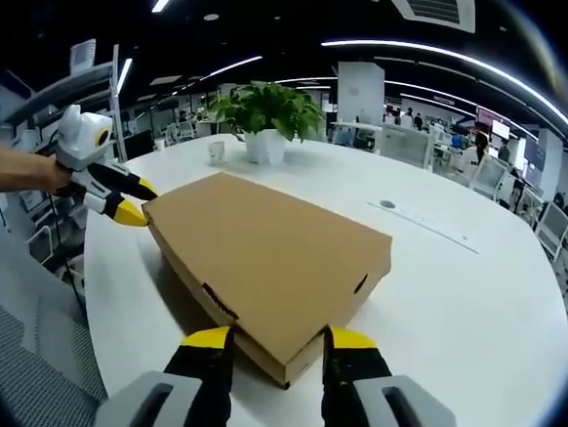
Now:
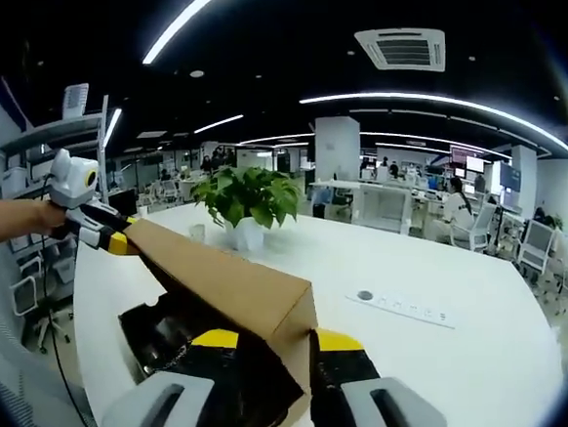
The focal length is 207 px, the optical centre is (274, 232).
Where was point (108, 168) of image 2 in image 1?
[122, 117]
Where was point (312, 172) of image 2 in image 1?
[334, 114]
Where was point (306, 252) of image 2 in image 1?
[328, 168]
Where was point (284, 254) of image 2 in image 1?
[305, 167]
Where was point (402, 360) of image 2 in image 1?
[429, 266]
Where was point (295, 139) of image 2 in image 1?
[316, 82]
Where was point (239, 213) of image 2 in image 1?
[260, 122]
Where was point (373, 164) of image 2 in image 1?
[397, 113]
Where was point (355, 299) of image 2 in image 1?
[378, 206]
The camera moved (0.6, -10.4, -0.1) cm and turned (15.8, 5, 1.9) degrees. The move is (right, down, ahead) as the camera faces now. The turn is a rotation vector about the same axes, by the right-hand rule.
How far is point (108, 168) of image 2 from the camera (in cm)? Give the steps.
Same point in image 1: (122, 117)
Lens distortion: too large to triangulate
Estimated depth ≈ 477.7 cm
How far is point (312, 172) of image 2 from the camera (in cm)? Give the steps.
Same point in image 1: (334, 114)
Lens distortion: too large to triangulate
Estimated depth ≈ 556.1 cm
